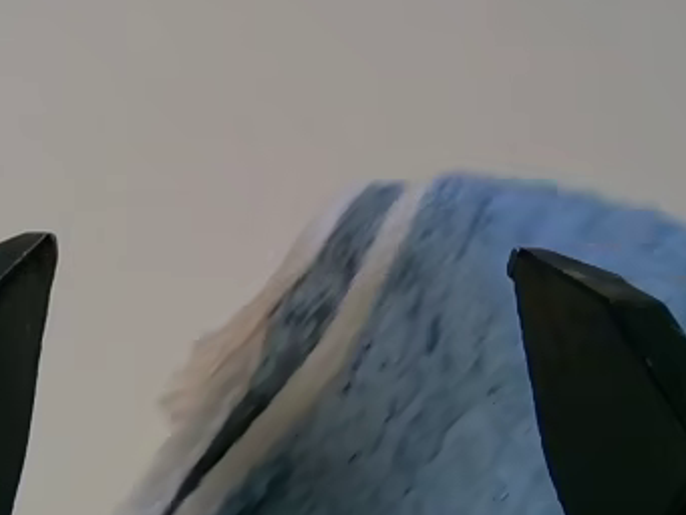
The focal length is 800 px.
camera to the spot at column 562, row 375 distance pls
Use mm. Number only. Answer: 113
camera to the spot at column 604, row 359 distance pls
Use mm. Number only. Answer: 103
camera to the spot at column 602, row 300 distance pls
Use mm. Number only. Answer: 105
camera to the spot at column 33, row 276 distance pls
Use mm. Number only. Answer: 102
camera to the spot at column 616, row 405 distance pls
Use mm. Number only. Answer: 100
